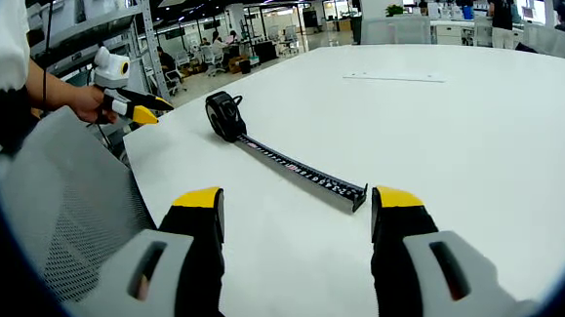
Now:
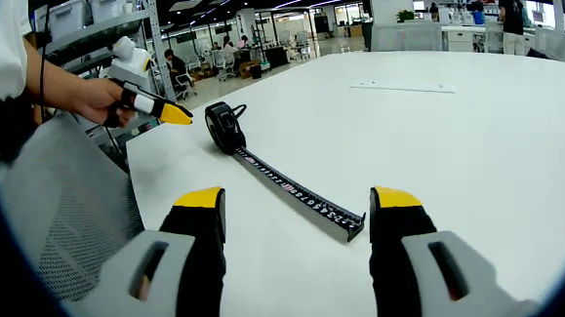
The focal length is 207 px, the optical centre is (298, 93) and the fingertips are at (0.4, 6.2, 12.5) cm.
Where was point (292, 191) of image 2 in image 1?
[296, 170]
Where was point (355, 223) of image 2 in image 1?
[359, 193]
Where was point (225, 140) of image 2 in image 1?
[227, 128]
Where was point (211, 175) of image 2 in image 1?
[213, 162]
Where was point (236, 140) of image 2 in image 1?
[237, 128]
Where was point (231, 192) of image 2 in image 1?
[236, 176]
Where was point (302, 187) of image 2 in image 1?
[305, 166]
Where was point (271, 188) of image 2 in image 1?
[275, 169]
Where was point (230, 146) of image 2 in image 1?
[232, 134]
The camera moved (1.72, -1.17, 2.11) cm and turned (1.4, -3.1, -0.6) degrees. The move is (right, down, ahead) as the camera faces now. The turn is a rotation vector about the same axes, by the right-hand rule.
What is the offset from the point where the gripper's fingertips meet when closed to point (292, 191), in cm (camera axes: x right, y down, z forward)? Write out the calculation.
Match in image 1: (296, 170)
Lens distortion: too large to triangulate
Depth by eye ≈ 22.0 cm
Right of the camera ≈ -0.7 cm
Down from the camera ≈ 11.3 cm
Offset = (right, down, depth) − fingertips = (-0.7, 11.3, 22.0) − (0.4, 6.2, 12.5) = (-1.1, 5.1, 9.5) cm
Between the fingers? no
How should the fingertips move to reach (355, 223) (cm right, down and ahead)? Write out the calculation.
Match in image 1: (359, 193)
Lens distortion: too large to triangulate
Depth by eye ≈ 15.6 cm
Right of the camera ≈ 5.2 cm
Down from the camera ≈ 11.8 cm
Offset = (right, down, depth) − fingertips = (5.2, 11.8, 15.6) − (0.4, 6.2, 12.5) = (4.8, 5.6, 3.1) cm
Between the fingers? no
